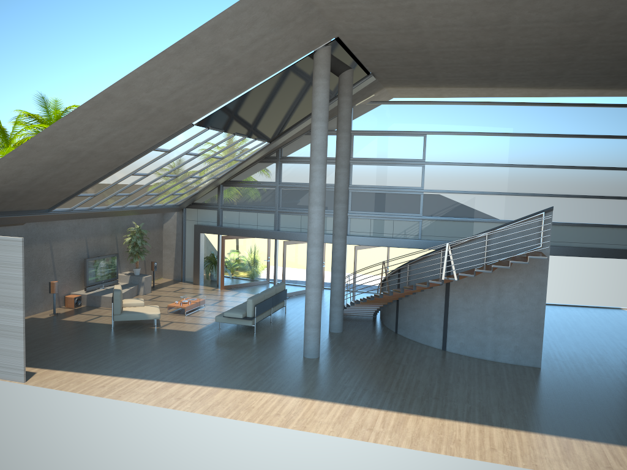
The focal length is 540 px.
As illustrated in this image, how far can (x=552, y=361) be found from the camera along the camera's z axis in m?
12.7

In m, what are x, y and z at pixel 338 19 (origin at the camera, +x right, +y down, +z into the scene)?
(0.48, -4.16, 10.46)

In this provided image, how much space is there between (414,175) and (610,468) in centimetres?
1122

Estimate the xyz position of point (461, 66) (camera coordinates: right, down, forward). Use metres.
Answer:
(3.85, -4.37, 14.08)

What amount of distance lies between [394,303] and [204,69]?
802 centimetres

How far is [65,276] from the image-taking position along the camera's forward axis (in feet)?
53.9

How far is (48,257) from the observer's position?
15.7 m

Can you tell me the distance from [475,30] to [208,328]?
969 cm

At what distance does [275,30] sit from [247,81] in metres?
1.96

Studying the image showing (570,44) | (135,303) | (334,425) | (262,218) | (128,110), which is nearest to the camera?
(334,425)

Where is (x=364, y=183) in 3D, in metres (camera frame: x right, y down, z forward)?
(1.70, -1.70, 18.07)

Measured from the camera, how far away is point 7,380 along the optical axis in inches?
409

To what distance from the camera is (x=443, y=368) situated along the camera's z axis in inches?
470

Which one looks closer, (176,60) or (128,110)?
(176,60)

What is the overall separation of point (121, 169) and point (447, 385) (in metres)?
9.06

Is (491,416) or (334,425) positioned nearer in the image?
(334,425)

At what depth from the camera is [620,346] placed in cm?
1419

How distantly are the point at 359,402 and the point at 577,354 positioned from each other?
6659 millimetres

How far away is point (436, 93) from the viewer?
60.0 ft

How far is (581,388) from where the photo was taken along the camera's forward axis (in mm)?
11043

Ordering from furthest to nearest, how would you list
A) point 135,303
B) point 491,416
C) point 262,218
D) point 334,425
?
point 262,218 > point 135,303 > point 491,416 > point 334,425

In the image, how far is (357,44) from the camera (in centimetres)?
1226

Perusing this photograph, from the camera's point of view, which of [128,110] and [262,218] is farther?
[262,218]
